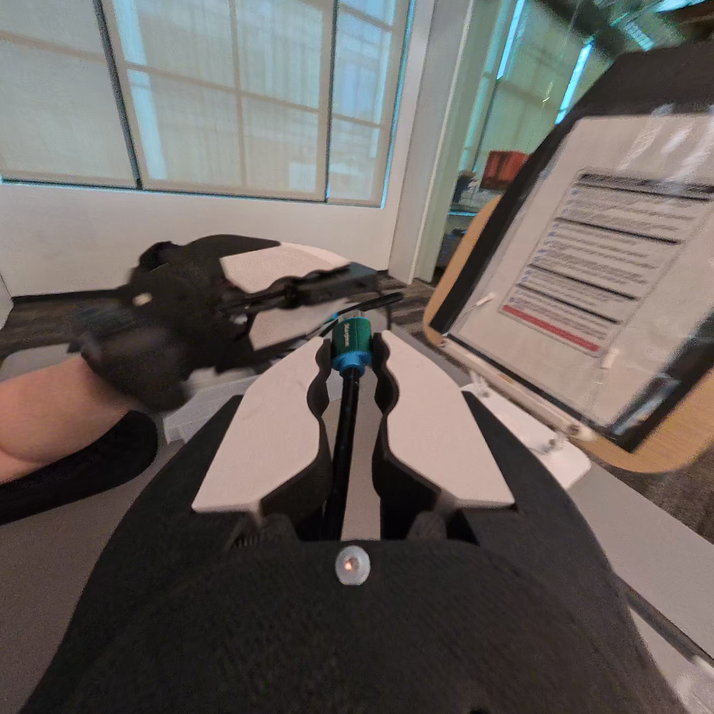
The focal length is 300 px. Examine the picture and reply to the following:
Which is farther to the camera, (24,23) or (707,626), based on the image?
(24,23)

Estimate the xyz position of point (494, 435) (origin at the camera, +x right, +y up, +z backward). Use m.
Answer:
(0.036, -0.021, -0.079)

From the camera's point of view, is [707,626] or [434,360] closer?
[707,626]

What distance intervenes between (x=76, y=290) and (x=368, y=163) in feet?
9.161

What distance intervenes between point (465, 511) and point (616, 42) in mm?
6557

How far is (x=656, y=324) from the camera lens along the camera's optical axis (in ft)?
0.947

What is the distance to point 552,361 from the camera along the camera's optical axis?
0.350 meters

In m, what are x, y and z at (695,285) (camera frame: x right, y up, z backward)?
(0.306, 0.065, -0.271)

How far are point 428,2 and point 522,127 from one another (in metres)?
2.087

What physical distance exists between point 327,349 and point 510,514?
0.083 metres

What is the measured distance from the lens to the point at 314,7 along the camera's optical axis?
2.246m

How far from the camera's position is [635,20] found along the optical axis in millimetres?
3100

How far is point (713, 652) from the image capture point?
0.926 ft

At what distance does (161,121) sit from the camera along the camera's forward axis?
82.28 inches

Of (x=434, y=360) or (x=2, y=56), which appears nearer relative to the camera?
(x=434, y=360)

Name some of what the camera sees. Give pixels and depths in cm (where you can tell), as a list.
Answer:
- grey table (626, 541): 36.6 cm
- clear-covered printed sheet (618, 270)
- switch (340, 282): 21.4 cm

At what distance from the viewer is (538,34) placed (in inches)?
132.72

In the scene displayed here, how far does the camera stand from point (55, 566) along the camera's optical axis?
0.916 feet
